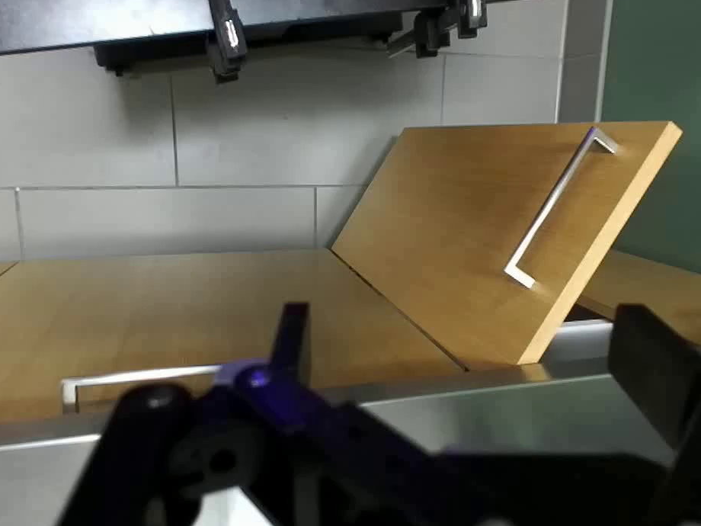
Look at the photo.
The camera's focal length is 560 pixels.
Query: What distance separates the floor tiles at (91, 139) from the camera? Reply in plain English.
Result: 109cm or so.
